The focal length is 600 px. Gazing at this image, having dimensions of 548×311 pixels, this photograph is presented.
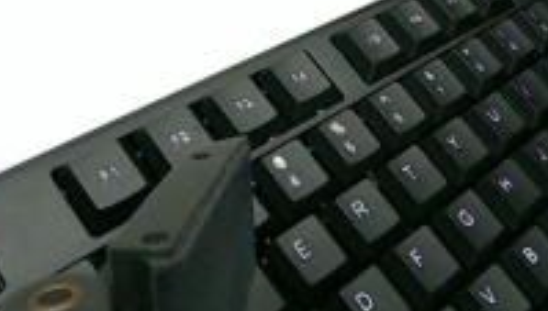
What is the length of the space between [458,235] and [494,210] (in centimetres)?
1.6

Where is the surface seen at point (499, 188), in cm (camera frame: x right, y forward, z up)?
(6.4, 16.2, -0.9)

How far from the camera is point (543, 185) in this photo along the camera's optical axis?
168 mm

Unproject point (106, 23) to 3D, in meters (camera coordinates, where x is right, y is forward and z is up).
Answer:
(-0.050, 0.192, 0.041)

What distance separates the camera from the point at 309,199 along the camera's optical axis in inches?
5.95

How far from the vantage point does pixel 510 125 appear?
0.571 ft

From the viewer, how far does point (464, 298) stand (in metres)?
0.146

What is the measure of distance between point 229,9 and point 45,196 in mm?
92

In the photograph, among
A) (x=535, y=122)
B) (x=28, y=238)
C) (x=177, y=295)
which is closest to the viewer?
(x=177, y=295)

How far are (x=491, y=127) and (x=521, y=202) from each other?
2.5 cm

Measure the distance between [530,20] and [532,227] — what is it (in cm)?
8.1

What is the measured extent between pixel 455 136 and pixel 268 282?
0.229ft

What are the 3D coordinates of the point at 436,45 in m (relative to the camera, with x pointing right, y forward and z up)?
(0.053, 0.188, 0.036)

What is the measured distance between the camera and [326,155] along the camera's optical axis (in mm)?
159

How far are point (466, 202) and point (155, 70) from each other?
0.327 ft

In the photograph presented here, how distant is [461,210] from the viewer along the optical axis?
0.513ft

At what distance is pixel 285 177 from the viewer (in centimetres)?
15.1

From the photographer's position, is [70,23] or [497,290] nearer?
[497,290]

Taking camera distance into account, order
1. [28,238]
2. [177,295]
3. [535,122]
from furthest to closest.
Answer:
1. [535,122]
2. [28,238]
3. [177,295]

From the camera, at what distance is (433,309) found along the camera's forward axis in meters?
0.147

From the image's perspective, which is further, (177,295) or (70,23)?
(70,23)

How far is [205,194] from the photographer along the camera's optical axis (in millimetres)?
88

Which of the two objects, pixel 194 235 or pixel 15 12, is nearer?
pixel 194 235
